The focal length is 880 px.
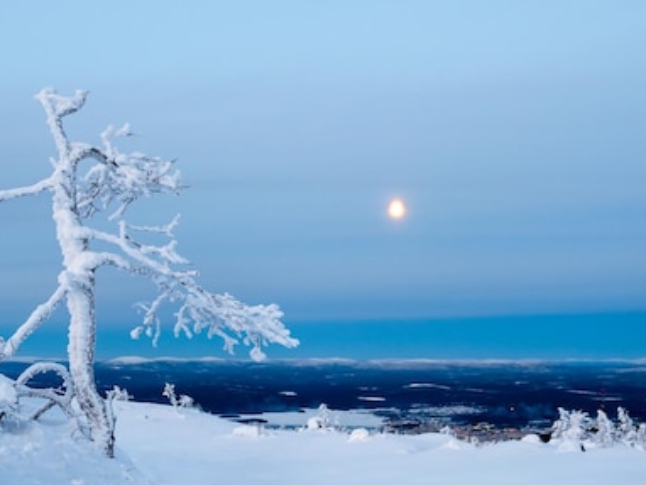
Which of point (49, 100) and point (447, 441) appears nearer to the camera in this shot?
point (49, 100)

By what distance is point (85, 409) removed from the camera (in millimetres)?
10705

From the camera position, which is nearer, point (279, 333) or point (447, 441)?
point (279, 333)

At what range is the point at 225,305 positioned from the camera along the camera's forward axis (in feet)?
36.9

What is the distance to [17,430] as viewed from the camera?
956cm

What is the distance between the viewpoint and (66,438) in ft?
32.9

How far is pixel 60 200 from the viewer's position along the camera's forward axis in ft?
36.3

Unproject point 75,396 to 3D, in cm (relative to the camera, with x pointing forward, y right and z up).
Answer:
(1074, -298, -186)

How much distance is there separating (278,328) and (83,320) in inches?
93.7

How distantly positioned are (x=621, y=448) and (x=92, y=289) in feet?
34.9

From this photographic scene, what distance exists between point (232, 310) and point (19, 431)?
9.62 feet

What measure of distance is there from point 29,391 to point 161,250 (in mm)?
2299

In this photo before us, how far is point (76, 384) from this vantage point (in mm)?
10792

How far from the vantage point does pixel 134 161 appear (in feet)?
37.7

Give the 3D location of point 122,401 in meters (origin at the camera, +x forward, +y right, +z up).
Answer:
(28.71, -6.45, -5.13)

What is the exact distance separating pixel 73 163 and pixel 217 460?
28.2ft

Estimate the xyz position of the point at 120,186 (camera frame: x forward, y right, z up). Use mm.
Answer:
(11593, -2617, 722)

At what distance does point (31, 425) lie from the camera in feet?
32.1

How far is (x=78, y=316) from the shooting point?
10971 millimetres

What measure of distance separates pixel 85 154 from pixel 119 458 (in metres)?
3.80
